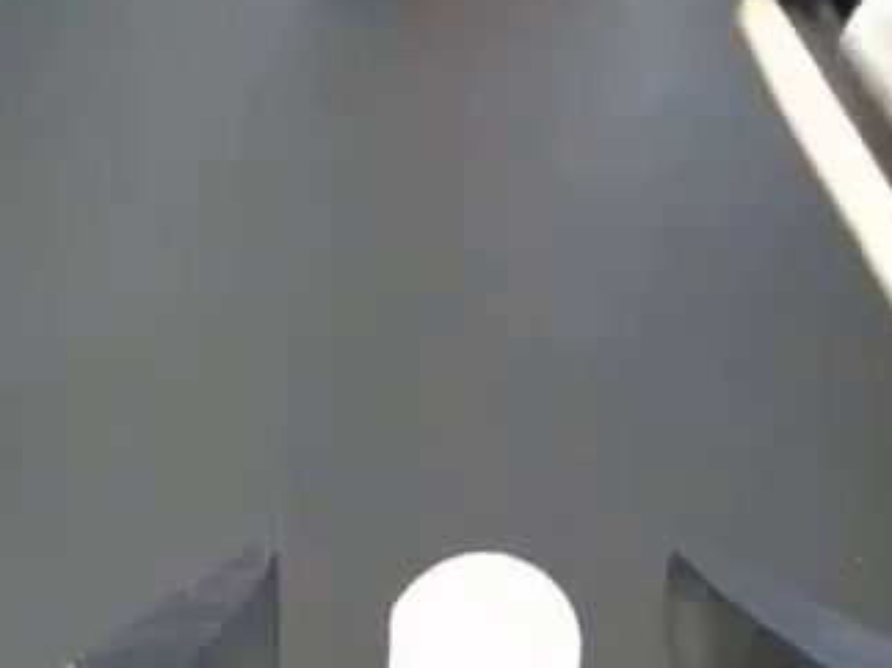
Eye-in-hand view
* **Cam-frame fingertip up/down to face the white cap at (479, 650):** down
